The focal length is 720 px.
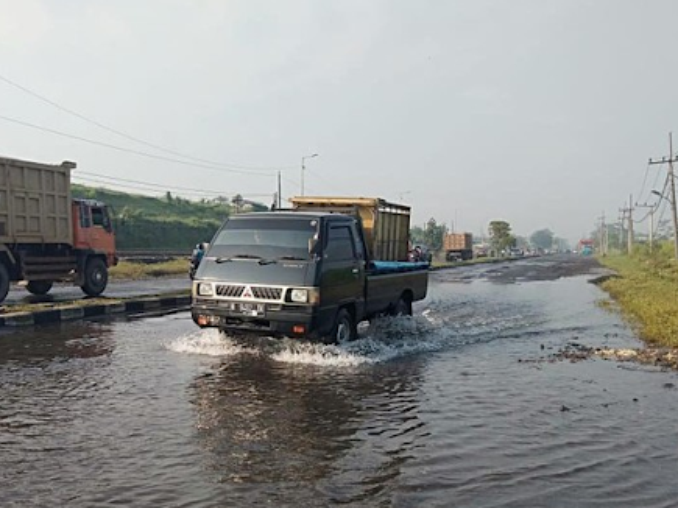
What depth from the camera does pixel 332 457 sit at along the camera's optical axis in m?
5.12

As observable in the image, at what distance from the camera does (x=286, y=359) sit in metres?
9.35

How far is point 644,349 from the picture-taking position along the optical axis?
10500mm

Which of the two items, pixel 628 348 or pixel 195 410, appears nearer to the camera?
pixel 195 410

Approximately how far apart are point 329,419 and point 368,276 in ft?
15.4

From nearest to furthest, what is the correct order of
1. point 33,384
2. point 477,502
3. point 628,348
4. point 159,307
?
1. point 477,502
2. point 33,384
3. point 628,348
4. point 159,307

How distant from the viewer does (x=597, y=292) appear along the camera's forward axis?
24.5 meters

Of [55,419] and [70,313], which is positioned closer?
[55,419]

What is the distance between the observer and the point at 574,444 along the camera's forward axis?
566cm

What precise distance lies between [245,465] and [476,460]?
64.9 inches

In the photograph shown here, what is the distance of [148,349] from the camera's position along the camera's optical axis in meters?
9.99

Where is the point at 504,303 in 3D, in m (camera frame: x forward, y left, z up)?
(19.58, -4.44, -1.32)

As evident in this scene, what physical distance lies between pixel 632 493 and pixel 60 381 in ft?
18.9

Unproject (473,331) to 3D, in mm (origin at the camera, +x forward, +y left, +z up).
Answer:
(13193, -2430, -1404)

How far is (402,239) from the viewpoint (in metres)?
18.3

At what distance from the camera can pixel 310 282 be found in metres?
8.90

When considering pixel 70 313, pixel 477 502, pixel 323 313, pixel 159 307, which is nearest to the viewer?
pixel 477 502

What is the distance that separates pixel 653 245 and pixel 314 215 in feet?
221

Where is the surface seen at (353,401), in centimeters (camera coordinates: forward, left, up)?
(700, -13, -143)

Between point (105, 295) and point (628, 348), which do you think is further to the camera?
point (105, 295)

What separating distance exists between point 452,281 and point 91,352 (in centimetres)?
2272

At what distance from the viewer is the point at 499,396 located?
24.4 feet

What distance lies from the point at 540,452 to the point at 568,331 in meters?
8.30
